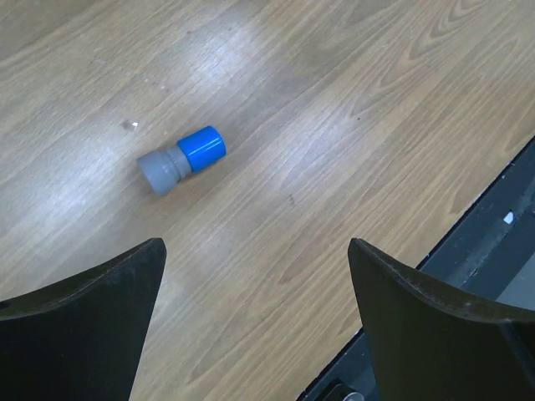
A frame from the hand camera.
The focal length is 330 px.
### Where does the blue-capped stub sit laterally compared with the fingertips in cm? A rough figure will do. Positive means left.
4

### Tool tip moves 25 centimeters along its heading. Still short of the blue-capped stub afterwards? Reply YES or NO.
NO

